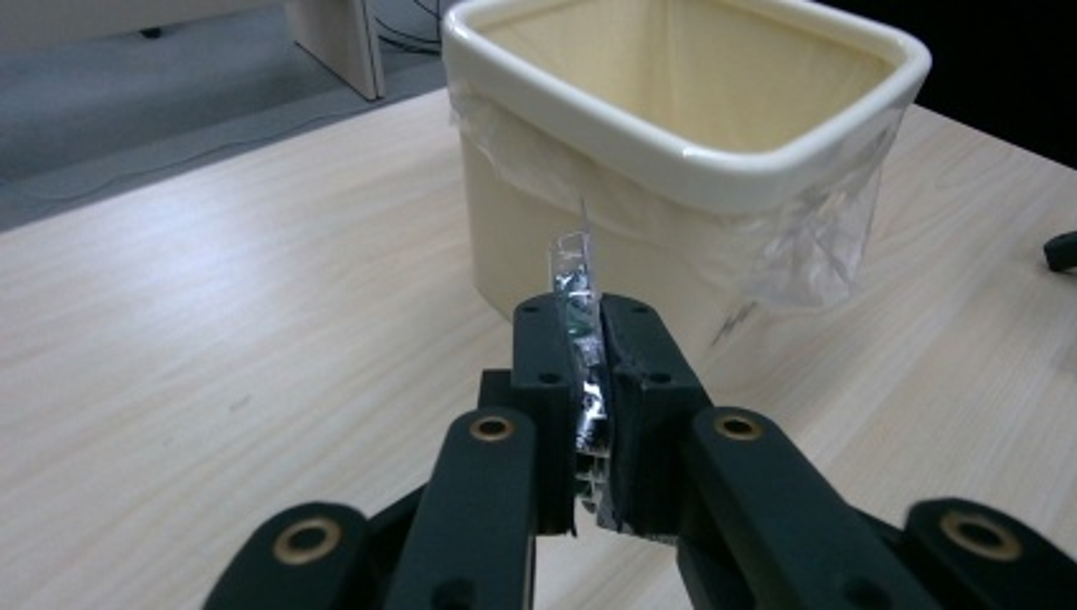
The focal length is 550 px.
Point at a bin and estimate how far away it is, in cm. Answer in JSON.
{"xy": [633, 97], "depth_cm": 33.4}
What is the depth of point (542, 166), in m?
0.205
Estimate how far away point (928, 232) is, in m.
0.391
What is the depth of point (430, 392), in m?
0.276
